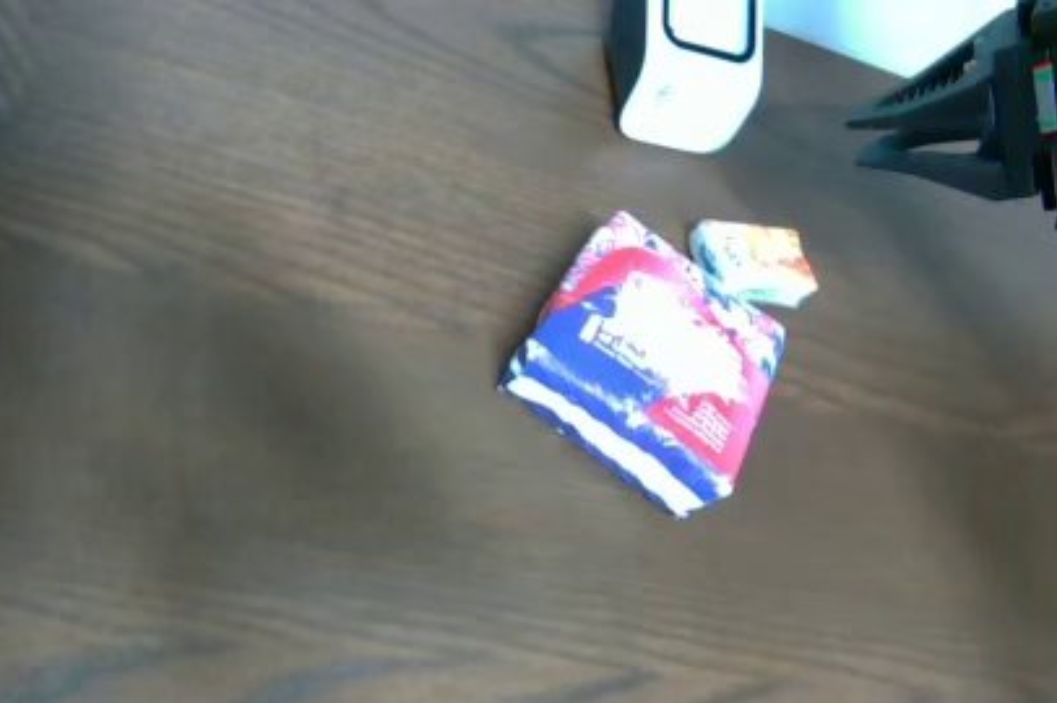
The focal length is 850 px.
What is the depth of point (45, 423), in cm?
38.3
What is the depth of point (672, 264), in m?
0.489
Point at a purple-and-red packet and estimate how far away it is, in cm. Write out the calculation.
Pixel: (646, 360)
Opposite edges: (556, 295), (752, 437)
Size in pixels = √((752 − 556)² + (437 − 295)²) = 242 px
Real size ≈ 13.7 cm
Distance = focal length × real size ÷ size in pixels = 850 × 13.7 ÷ 242 = 48.1 cm
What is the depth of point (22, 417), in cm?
38.0
